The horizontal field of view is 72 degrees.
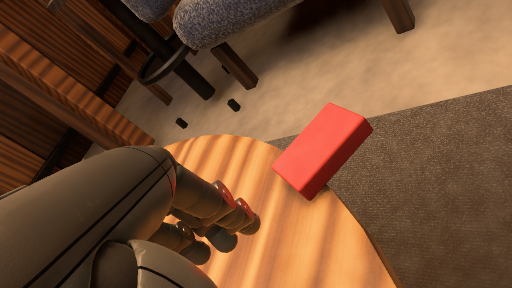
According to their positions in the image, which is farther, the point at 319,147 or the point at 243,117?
the point at 243,117

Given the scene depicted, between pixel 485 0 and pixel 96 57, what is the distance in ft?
8.855

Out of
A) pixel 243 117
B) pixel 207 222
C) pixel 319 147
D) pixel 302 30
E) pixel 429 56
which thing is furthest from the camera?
pixel 302 30

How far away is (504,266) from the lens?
626 mm

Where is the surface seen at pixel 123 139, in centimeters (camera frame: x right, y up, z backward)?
(-65.0, 2.2, -172.3)

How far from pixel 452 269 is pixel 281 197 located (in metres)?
0.513

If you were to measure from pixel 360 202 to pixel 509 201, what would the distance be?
0.311m

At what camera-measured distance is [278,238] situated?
0.321 metres

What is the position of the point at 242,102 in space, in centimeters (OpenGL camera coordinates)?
(-6.2, 19.0, -160.6)

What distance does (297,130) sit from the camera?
1.233 meters

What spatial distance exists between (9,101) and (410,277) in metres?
2.602

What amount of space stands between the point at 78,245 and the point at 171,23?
7.285 feet

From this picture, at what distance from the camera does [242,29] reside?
131.1cm

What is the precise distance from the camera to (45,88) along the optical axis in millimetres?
1527

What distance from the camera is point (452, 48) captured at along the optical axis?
1010 millimetres

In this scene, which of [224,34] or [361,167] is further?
[224,34]

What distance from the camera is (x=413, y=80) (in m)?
1.031

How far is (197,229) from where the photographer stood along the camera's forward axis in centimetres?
22.6

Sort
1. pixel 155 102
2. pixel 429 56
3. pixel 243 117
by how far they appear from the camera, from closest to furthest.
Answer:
pixel 429 56 < pixel 243 117 < pixel 155 102

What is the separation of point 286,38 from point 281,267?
154.5 cm

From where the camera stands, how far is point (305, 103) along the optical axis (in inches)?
51.10

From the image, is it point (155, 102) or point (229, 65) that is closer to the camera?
point (229, 65)

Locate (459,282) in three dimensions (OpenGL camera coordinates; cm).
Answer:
(37.9, -25.8, -65.4)
